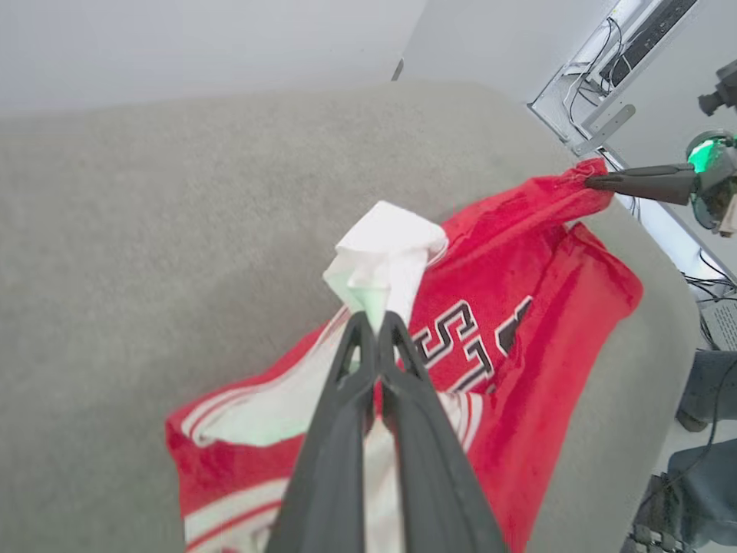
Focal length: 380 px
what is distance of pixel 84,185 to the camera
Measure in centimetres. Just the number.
24.6

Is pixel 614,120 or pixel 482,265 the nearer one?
pixel 482,265

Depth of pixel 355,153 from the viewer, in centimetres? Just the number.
34.4

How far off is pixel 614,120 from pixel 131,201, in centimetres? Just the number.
128.3

